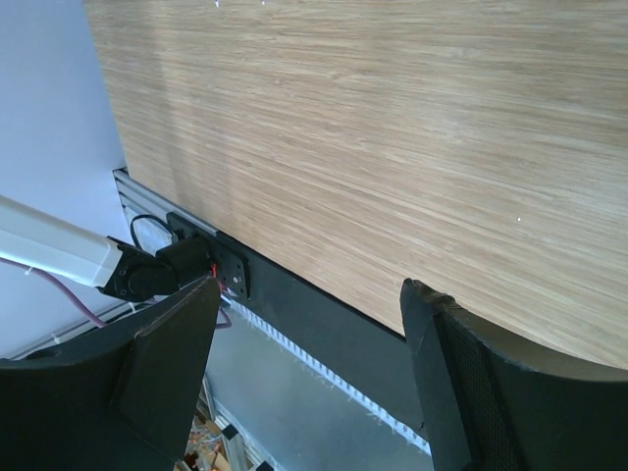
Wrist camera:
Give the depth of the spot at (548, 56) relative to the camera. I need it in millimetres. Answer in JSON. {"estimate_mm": 196}
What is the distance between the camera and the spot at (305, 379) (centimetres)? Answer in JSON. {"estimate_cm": 50.9}
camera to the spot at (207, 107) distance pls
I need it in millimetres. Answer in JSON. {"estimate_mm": 430}
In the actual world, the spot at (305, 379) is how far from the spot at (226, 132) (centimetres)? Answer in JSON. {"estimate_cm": 32.7}
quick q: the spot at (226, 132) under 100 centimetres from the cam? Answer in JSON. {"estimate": true}
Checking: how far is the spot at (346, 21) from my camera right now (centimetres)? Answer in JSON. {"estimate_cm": 26.8}
